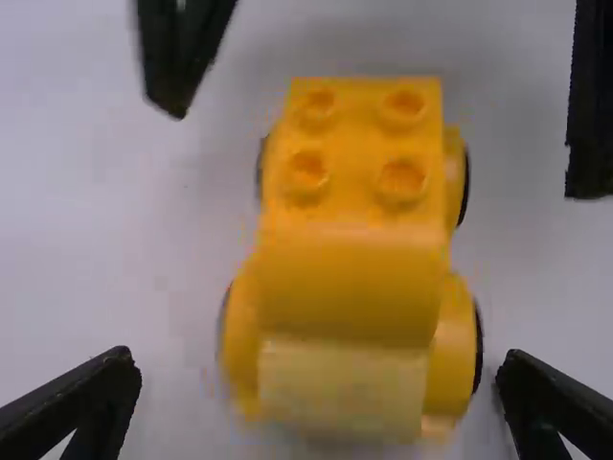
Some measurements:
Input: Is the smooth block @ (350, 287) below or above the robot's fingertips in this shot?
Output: above
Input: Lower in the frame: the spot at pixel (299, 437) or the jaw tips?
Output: the spot at pixel (299, 437)
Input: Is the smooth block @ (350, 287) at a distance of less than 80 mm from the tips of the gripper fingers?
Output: yes
